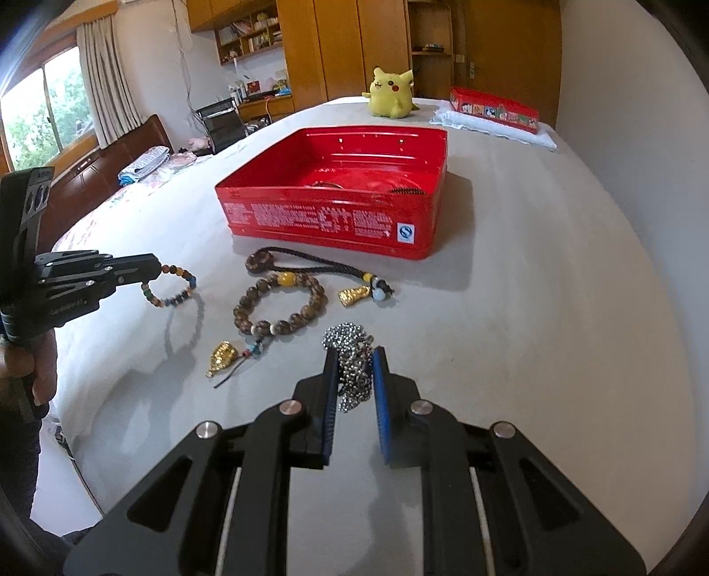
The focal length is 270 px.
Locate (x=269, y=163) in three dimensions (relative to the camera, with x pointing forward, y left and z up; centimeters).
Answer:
(35.2, 12.6, 18.5)

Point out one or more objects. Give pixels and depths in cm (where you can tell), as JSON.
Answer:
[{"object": "wooden ring", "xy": [259, 262]}, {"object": "bunched silver chain", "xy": [352, 355]}, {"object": "multicolour bead bracelet", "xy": [170, 288]}, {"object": "gold charm", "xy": [220, 358], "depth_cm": 18.9}, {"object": "brown bead bracelet", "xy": [278, 310]}, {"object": "wide bed", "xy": [554, 310], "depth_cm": 19.2}]

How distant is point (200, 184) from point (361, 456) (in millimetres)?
555

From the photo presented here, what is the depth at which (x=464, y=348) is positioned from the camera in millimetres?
182

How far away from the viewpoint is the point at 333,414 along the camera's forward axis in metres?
0.084

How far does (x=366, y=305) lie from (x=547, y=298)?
0.542 ft

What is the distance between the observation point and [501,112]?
53.8 centimetres

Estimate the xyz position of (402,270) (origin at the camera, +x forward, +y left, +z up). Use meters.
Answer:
(0.240, -0.041, 0.018)

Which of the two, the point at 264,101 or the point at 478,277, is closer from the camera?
the point at 478,277

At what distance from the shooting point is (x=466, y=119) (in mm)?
551

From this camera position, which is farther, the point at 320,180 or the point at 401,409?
the point at 320,180

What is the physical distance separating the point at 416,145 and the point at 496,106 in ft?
1.398

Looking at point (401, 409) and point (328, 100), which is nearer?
point (401, 409)

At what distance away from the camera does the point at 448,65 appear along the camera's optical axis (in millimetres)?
1559

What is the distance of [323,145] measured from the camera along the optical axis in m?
0.415

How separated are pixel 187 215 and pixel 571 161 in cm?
84.3

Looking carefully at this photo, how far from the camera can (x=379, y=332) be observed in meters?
0.200

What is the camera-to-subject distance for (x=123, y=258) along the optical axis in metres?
0.160
